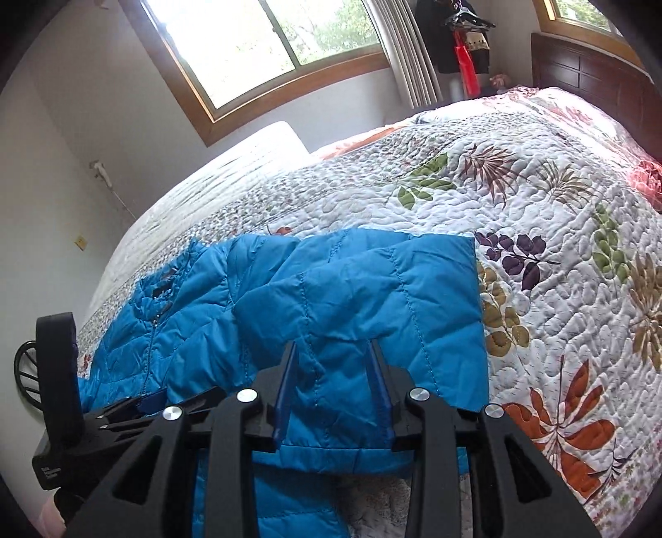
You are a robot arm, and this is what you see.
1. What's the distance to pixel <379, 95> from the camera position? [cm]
about 147.4 centimeters
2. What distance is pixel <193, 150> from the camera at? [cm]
about 143.7 centimeters
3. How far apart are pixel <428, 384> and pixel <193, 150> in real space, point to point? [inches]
about 76.5 inches
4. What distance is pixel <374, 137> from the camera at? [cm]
about 49.5 centimeters
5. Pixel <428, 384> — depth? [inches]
about 4.4 inches
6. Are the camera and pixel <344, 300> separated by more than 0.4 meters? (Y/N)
N
